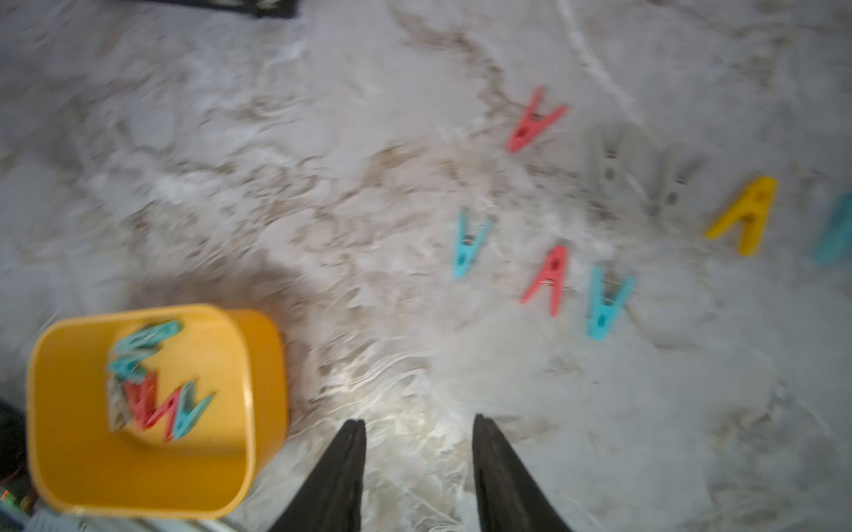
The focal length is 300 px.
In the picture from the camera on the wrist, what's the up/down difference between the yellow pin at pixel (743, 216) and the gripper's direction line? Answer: 15 mm up
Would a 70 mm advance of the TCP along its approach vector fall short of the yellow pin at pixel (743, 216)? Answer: yes
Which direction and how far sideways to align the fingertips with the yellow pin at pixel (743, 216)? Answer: 252 mm right
